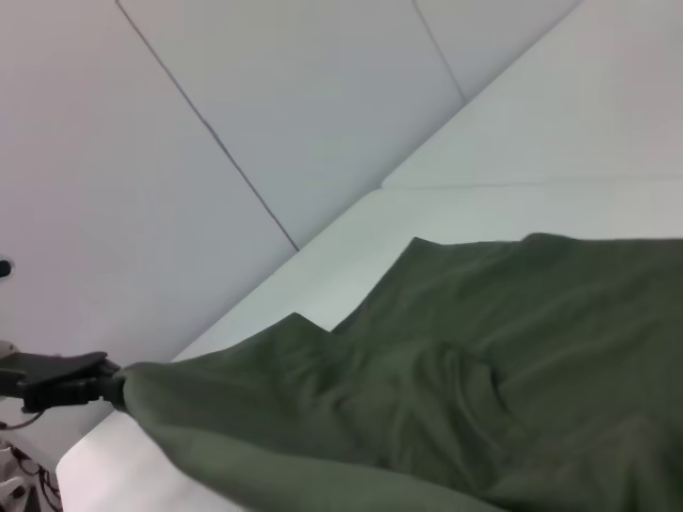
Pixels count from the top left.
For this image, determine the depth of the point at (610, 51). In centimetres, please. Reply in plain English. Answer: The point at (610, 51) appears at a camera distance of 88.5 centimetres.
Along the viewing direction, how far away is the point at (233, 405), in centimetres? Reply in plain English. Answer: In camera coordinates, the point at (233, 405) has a depth of 56.8 centimetres.
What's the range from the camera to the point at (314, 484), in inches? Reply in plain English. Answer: The camera sees the point at (314, 484) at a depth of 16.1 inches.
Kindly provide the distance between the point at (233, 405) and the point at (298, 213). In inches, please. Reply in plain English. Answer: The distance of the point at (233, 405) from the point at (298, 213) is about 18.7 inches.
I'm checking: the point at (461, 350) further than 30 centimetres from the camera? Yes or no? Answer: yes
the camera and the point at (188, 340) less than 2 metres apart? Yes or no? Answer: yes
